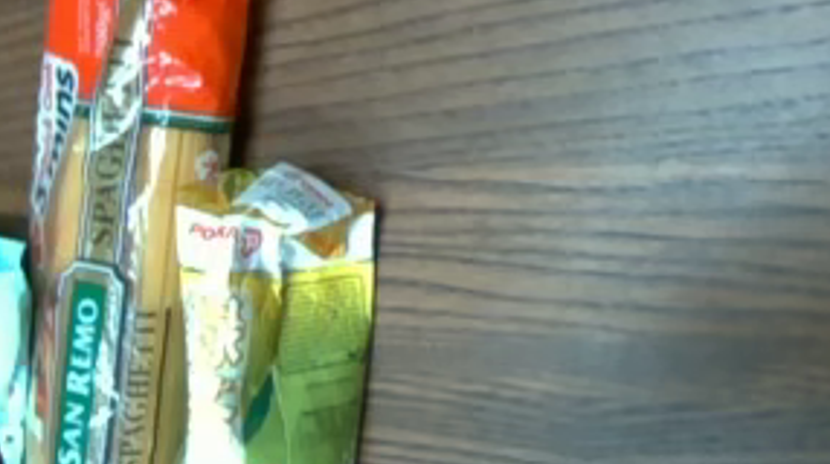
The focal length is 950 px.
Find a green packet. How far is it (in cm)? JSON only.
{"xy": [277, 236], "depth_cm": 28.6}
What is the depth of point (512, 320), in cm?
30.3
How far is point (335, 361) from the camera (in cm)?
30.4
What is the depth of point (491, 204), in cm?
30.6
